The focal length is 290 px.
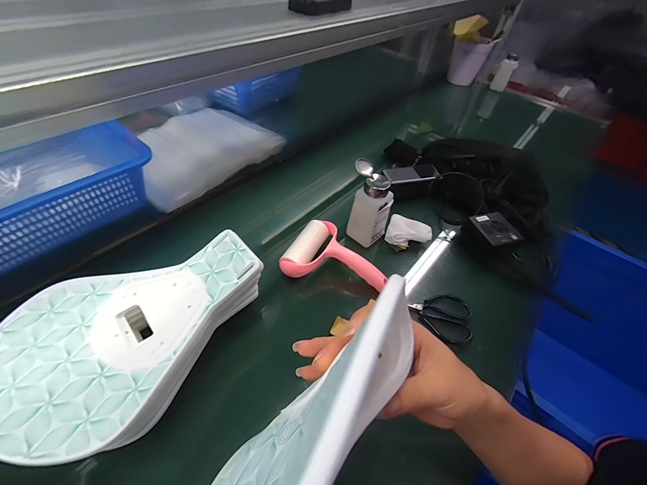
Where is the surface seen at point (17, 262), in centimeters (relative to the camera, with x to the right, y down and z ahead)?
(-47.3, 3.0, 44.7)

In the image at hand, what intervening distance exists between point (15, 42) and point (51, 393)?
0.561 m

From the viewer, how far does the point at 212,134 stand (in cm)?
67.1

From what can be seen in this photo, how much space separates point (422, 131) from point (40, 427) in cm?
152.8

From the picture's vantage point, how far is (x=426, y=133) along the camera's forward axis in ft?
4.624

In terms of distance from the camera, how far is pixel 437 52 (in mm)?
1087

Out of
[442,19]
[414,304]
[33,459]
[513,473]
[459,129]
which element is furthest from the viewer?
[459,129]

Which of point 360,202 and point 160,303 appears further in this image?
point 360,202

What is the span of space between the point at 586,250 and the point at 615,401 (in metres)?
0.476

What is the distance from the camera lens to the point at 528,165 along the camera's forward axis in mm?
613

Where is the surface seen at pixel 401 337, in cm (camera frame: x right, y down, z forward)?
(5.0, 6.1, 18.5)

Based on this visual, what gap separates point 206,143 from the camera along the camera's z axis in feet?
2.143

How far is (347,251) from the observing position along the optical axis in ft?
1.497

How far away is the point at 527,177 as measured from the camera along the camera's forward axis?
1.970ft

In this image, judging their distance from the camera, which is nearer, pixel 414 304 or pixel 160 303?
pixel 160 303

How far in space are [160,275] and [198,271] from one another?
46 millimetres

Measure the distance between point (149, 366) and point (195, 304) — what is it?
7.0cm

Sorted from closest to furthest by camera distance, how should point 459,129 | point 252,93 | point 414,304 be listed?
point 414,304, point 252,93, point 459,129

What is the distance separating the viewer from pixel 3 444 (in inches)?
8.65

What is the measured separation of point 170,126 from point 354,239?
1.703 feet

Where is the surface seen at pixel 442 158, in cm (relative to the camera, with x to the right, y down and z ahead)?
(28.1, -19.7, 67.9)

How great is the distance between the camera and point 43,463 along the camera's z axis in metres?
0.217

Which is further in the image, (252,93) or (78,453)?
(252,93)
